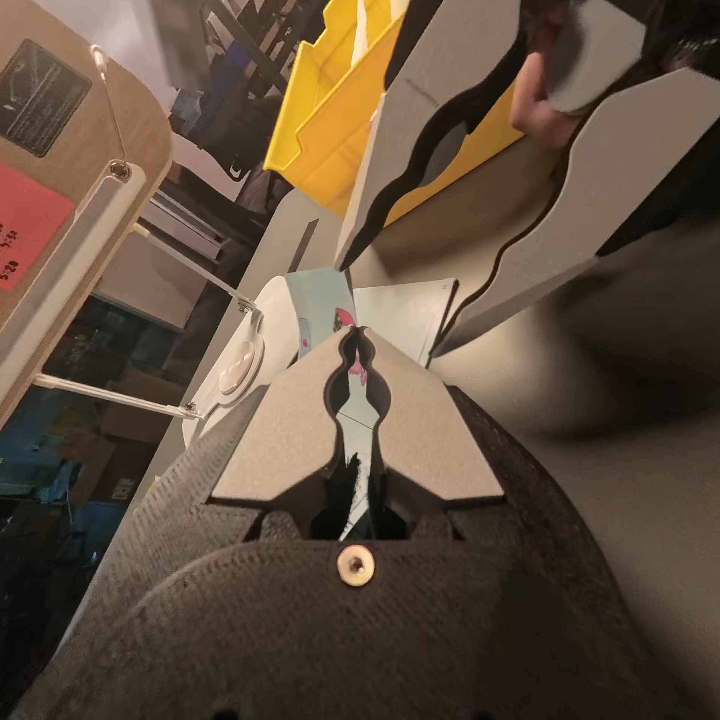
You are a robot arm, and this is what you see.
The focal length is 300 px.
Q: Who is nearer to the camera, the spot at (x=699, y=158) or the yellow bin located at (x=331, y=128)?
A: the spot at (x=699, y=158)
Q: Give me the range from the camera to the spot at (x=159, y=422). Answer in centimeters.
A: approx. 234.8 centimetres
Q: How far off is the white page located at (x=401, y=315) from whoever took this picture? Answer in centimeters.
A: approx. 20.5 centimetres
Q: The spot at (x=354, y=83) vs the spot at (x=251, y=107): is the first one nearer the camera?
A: yes
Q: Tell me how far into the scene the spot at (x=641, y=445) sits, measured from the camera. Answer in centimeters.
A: approx. 10.2 centimetres
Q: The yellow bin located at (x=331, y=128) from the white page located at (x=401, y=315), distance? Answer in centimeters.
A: approx. 12.5 centimetres
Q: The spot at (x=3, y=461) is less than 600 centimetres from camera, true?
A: yes
